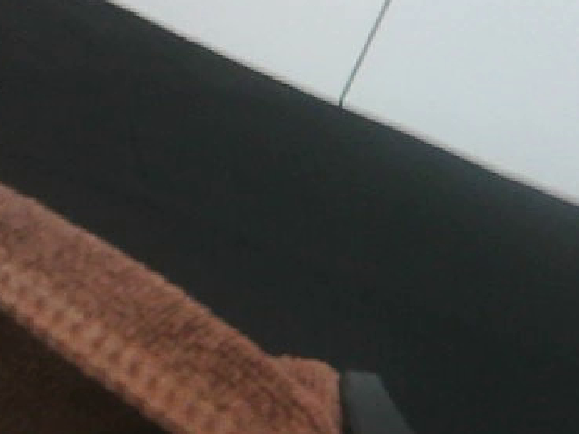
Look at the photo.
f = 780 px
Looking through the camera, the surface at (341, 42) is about 30 in away.
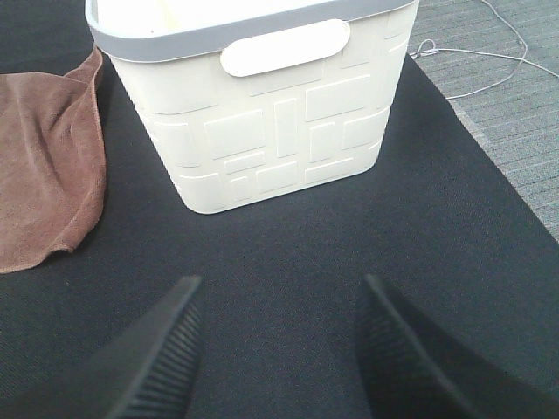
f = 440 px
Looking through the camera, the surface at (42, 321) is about 14 in away.
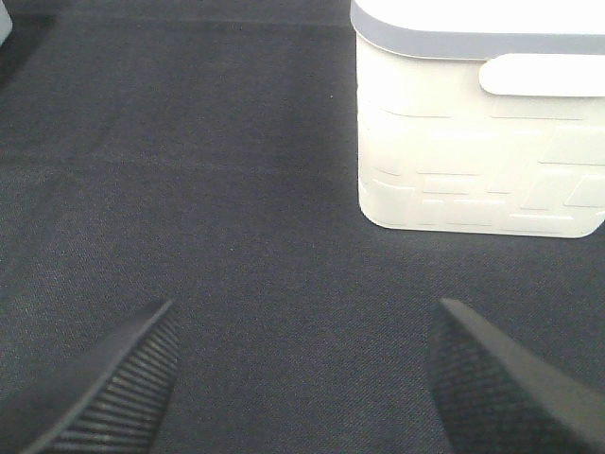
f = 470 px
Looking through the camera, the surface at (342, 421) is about 12 in away.
